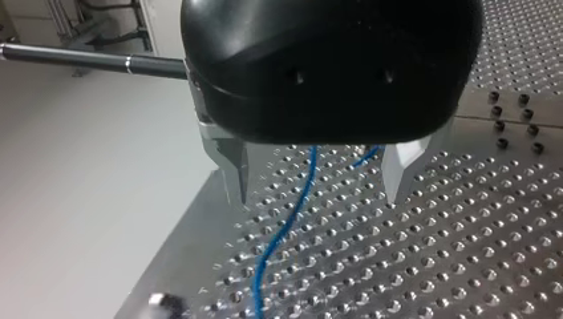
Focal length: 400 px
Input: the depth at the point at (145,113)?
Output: Around 174.7 cm
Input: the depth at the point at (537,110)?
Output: Around 42.5 cm
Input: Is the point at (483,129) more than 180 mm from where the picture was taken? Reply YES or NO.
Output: YES
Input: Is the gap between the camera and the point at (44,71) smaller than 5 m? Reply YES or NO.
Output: YES
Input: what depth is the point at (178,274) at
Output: Around 28.7 cm
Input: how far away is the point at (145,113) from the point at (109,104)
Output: Around 20.8 cm
